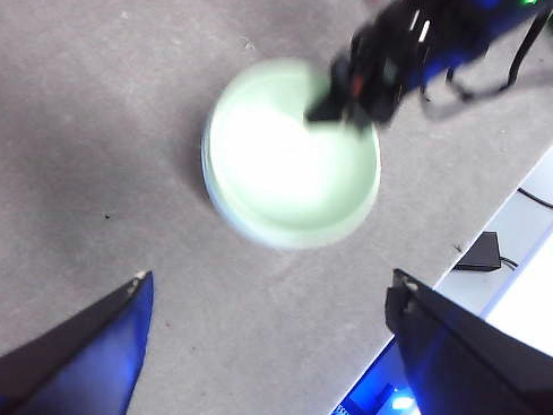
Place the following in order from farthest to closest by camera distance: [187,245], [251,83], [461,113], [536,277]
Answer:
[461,113]
[536,277]
[187,245]
[251,83]

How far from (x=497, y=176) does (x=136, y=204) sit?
14.40 inches

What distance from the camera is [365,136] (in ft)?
1.470

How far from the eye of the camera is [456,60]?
312mm

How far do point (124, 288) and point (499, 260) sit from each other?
1357mm

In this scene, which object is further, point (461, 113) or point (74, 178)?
point (461, 113)

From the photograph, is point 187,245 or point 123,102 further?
point 123,102

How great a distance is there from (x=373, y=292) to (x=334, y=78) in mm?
206

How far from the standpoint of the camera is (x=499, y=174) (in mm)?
539

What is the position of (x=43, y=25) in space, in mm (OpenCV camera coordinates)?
(-237, -185, 515)

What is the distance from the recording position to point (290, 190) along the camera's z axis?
0.441m

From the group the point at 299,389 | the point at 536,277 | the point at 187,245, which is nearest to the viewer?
the point at 299,389

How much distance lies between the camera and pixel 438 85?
565 millimetres

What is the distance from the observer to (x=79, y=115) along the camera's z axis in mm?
489

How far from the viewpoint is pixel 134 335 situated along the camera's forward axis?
10.3 centimetres

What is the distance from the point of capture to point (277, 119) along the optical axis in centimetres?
44.7

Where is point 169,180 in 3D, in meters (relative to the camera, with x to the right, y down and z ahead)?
(-0.101, -0.026, 0.482)

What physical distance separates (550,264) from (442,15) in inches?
12.47

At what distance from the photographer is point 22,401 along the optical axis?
5.6cm

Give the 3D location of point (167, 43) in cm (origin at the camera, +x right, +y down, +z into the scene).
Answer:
(-11.4, -17.2, 53.0)

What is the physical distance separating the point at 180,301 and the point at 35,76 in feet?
0.861

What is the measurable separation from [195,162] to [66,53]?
6.82 inches

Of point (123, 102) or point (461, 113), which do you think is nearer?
point (123, 102)
